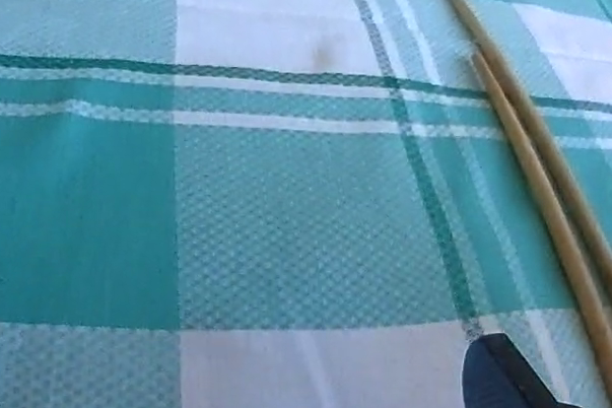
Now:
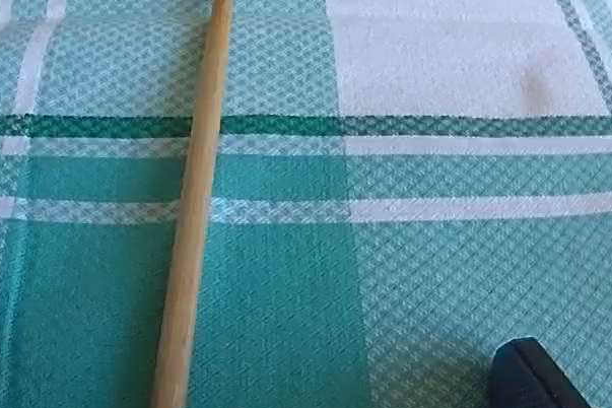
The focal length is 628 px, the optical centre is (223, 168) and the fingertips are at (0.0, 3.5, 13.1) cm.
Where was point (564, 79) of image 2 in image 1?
[348, 51]
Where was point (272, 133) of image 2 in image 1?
[126, 69]
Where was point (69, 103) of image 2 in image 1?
out of view
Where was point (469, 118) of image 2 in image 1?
[267, 70]
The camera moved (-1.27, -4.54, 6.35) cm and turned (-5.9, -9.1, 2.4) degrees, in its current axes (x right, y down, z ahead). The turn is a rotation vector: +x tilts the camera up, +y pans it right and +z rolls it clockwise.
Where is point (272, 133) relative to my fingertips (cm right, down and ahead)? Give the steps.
Same point in image 1: (126, 69)
Lens distortion: small
Corrected for the turn = (126, 69) rotated by (5.9, 9.1, -2.4) degrees = (220, 5)
Parallax in y = 5 − 133 = -128 px
Pixels from centre = 5 − 168 = -163 px
Depth = (focal length × move down − pixels from centre × move ahead) / parallax = (628 × (-4.54) − (-163) × 6.35) / (-128) = (-2851.12 − (-1035.05)) / (-128) = -1816.07 / (-128) = 14.2 cm
Right of the camera = (x − centre x) × depth / focal length = (272 − 223) × 14.2 / 628 = 1.1 cm
Down from the camera = (y − centre y) × depth / focal length = (133 − 168) × 14.2 / 628 = -0.8 cm
From the fingertips = (right, down, depth) − fingertips = (1.1, -0.8, 14.2) − (0.0, 3.5, 13.1) = (1.1, -4.3, 1.1) cm
Between the fingers? no
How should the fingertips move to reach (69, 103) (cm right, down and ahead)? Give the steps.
Same point in image 1: out of view, so can't triangulate
Estimated depth ≈ 14.8 cm
Right of the camera = (x − centre x) × depth / focal length = (69 − 223) × 14.8 / 628 = -3.6 cm
Down from the camera = (y − centre y) × depth / focal length = (103 − 168) × 14.8 / 628 = -1.5 cm
From the fingertips = (right, down, depth) − fingertips = (-3.6, -1.5, 14.8) − (0.0, 3.5, 13.1) = (-3.6, -5.0, 1.7) cm
Between the fingers? no
